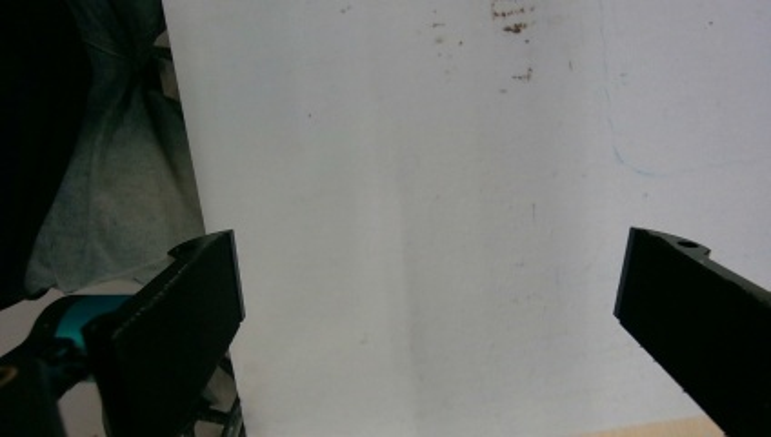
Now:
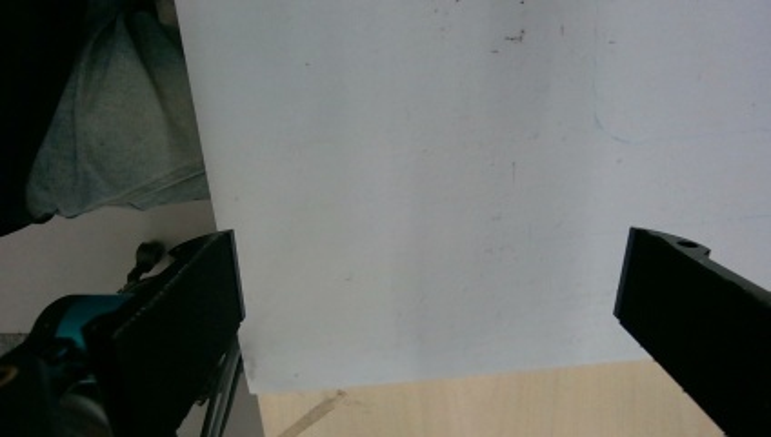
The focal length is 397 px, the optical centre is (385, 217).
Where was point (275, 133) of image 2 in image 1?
[277, 186]
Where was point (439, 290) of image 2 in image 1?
[462, 347]
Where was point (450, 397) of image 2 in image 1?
out of view
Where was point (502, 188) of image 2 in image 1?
[523, 230]
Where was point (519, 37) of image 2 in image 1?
[526, 75]
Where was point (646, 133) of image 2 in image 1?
[670, 164]
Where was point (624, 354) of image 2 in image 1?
[678, 409]
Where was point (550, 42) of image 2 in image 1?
[559, 77]
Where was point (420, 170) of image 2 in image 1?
[434, 216]
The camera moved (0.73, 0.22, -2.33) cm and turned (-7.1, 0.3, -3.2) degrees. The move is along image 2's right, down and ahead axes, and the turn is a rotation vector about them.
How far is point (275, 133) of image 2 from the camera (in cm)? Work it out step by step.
In image 1: (277, 186)
Lens distortion: small
With the camera's turn undone = (277, 186) rotated by (7.1, -0.3, 3.2) degrees = (276, 129)
Parallax in y = 129 - 133 = -4 px, too small to triangulate
Estimated depth ~ 29.8 cm
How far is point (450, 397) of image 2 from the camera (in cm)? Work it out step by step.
In image 1: out of view, so can't triangulate
Estimated depth ~ 37.8 cm
